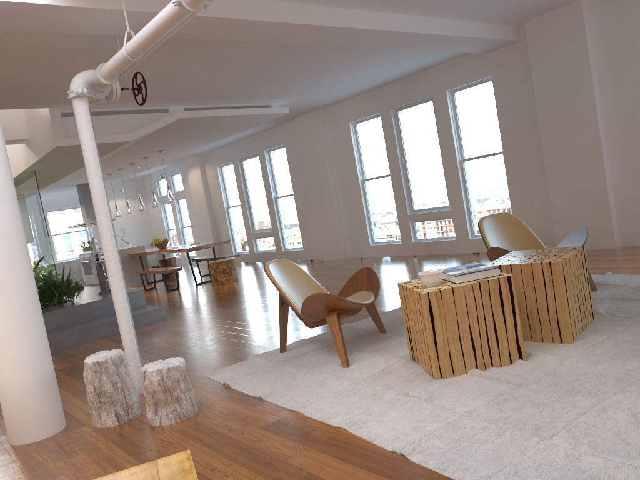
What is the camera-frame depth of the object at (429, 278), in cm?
330.0
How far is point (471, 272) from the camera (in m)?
3.356
